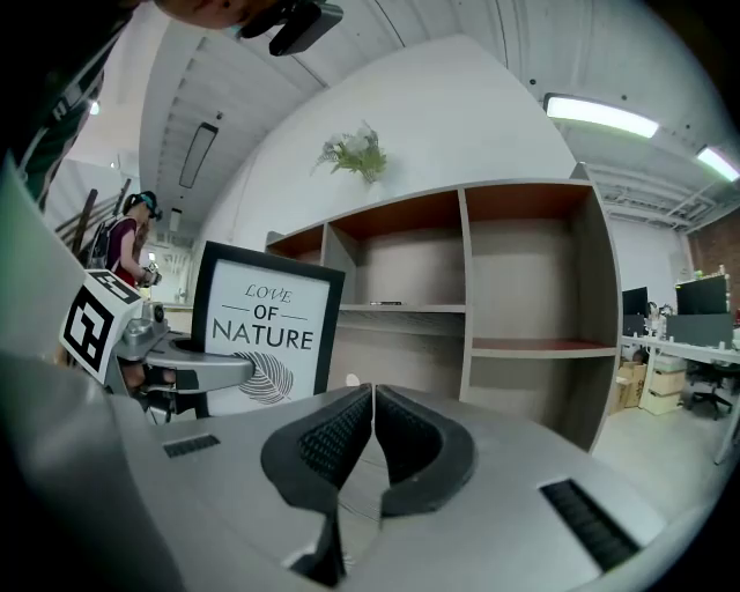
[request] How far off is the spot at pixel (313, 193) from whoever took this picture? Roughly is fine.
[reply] 702mm
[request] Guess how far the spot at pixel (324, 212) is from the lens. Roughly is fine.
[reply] 650mm
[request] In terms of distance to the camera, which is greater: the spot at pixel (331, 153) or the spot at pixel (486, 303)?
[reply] the spot at pixel (331, 153)
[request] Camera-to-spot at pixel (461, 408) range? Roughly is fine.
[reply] 66mm
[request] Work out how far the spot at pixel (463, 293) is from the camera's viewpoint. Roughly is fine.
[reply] 386mm
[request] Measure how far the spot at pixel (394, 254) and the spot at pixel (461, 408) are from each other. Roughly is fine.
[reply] 448mm
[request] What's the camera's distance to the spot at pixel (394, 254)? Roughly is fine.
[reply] 481mm
